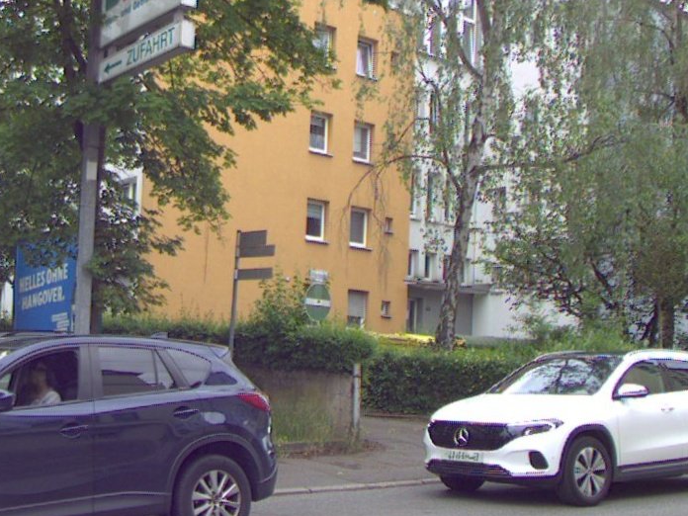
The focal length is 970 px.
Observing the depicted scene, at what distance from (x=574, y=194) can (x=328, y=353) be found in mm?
7742

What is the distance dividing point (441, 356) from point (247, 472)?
1140 centimetres

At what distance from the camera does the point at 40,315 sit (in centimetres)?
1926

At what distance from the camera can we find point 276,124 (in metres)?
31.2

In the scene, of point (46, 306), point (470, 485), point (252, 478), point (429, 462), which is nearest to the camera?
point (252, 478)

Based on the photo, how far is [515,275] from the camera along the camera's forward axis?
96.5 feet

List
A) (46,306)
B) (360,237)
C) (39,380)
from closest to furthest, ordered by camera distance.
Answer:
(39,380) → (46,306) → (360,237)

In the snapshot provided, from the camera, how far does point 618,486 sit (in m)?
12.1

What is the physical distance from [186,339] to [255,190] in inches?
523

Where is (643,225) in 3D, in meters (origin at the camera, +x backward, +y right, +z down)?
(-22.06, 5.91, -0.59)

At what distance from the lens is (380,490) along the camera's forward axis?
11.4 meters

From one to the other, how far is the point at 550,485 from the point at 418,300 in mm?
25032

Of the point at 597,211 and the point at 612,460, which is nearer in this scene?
the point at 612,460

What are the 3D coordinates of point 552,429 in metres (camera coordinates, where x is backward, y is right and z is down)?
(-10.77, 2.07, 1.72)

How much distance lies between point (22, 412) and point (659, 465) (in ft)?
24.4

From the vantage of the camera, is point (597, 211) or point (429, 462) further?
point (597, 211)

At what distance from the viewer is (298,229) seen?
31.6 meters

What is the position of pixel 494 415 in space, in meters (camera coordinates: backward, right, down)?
(-10.85, 1.52, 1.61)

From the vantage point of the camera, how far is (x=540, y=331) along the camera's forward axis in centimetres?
2174

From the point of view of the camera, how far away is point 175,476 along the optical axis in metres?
7.53

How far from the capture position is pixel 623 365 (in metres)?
12.4

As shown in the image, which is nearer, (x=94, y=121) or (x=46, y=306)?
(x=94, y=121)

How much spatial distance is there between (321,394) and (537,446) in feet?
15.8
